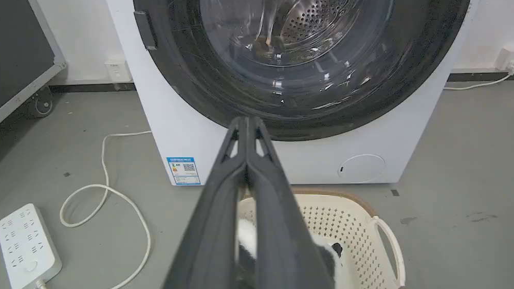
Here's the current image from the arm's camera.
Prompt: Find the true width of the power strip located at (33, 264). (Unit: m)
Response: about 0.107 meters

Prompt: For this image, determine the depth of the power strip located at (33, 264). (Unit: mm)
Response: about 530 millimeters

